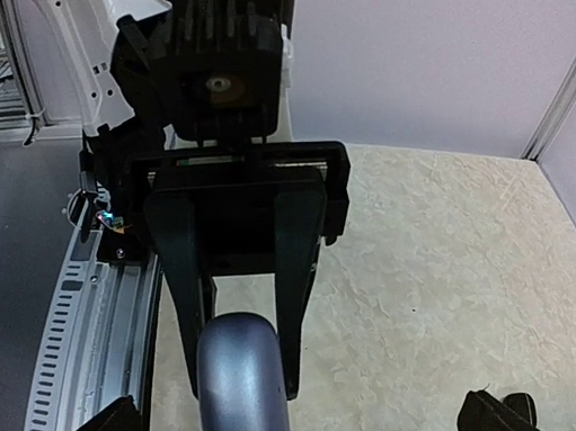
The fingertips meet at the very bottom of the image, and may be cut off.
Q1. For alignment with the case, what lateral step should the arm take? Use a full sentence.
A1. The side offset from the fingertips to the case works out to 1.7 cm to the left.

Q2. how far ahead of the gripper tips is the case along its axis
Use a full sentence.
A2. Along the gripper's pointing direction, the case lies ahead of the fingertips by 0.5 cm.

